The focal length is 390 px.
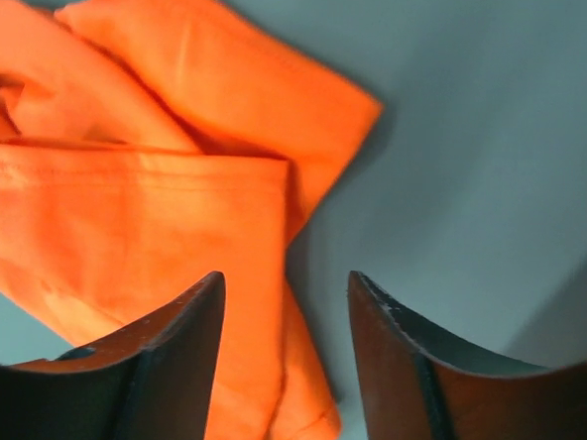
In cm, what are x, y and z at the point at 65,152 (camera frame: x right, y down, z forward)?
(-10.8, -3.2, 18.4)

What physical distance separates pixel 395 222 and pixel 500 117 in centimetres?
6.5

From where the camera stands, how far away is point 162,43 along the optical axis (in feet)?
0.582

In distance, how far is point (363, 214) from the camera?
19.4cm

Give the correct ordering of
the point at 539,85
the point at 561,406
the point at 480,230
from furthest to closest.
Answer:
the point at 480,230
the point at 539,85
the point at 561,406

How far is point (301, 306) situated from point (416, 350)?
14.5 centimetres

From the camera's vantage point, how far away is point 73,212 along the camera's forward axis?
192 mm

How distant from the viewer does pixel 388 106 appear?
0.177 m

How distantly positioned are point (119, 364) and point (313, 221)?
14.6 cm

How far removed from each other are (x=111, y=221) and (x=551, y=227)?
211mm

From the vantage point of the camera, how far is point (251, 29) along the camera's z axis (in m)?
0.176

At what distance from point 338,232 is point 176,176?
3.40 inches

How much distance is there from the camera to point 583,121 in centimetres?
15.8

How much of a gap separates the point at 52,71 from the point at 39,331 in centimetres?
20.0

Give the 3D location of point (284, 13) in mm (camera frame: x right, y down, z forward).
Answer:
(-4, -95, 178)

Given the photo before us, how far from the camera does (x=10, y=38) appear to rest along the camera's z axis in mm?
196

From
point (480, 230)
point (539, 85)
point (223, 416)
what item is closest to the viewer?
point (539, 85)

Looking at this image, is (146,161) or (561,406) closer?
(561,406)

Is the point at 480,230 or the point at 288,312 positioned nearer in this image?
the point at 480,230

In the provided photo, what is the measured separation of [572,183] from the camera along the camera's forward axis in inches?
6.49

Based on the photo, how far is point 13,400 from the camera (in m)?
0.040

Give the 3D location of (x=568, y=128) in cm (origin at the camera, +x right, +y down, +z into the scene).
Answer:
(11.4, -3.8, 16.0)

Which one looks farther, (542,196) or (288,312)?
(288,312)
